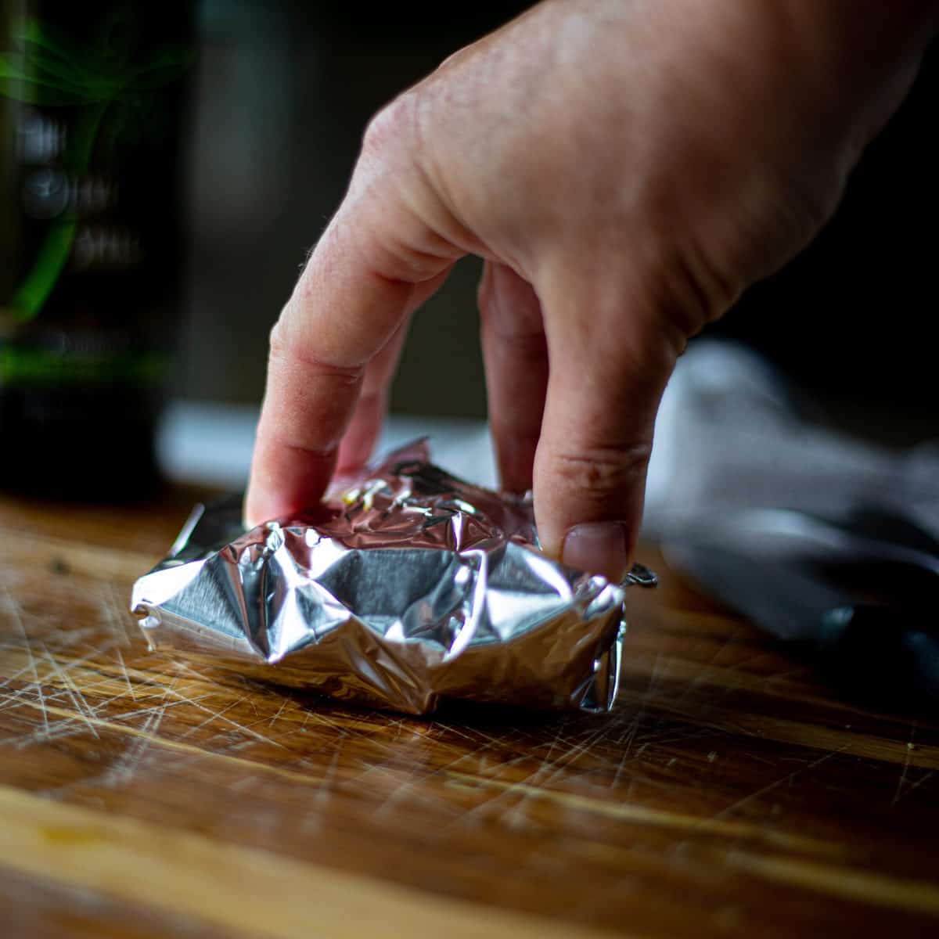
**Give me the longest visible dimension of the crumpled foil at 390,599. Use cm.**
~10 cm.

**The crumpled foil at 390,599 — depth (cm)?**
~30 cm.

